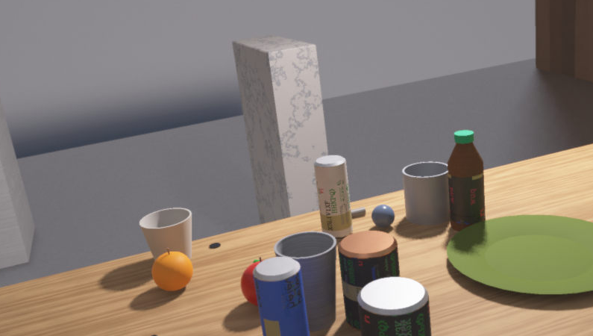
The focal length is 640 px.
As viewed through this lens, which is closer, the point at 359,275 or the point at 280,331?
the point at 280,331

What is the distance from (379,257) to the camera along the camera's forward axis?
764 millimetres

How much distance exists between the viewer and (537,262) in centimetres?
91.0

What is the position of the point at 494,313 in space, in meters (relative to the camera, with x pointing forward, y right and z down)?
(0.806, 0.250, 0.184)

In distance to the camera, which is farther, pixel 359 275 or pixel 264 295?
pixel 359 275

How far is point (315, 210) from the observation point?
2.508 m

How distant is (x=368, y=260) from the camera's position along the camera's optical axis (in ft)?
2.506

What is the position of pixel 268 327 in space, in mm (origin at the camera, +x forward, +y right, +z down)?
(709, -31, 177)

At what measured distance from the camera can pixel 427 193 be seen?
3.506 ft

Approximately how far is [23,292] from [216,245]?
32.0cm

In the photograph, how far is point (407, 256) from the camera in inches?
38.82

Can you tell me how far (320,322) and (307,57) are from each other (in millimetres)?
1638

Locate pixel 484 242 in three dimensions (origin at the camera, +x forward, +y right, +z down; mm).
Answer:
(983, 289, 114)

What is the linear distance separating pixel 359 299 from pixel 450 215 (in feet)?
1.431

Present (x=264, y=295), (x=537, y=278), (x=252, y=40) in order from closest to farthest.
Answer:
(x=264, y=295)
(x=537, y=278)
(x=252, y=40)

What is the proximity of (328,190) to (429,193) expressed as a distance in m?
0.170

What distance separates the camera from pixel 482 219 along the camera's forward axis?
3.415 ft

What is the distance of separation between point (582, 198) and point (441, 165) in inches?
9.86

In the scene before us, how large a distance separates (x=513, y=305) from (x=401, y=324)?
250 mm

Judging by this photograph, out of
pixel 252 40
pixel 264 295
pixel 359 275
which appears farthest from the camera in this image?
pixel 252 40

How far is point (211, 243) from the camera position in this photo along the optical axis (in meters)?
1.125

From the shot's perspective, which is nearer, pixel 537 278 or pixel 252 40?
pixel 537 278

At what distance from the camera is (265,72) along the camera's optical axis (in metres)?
2.379
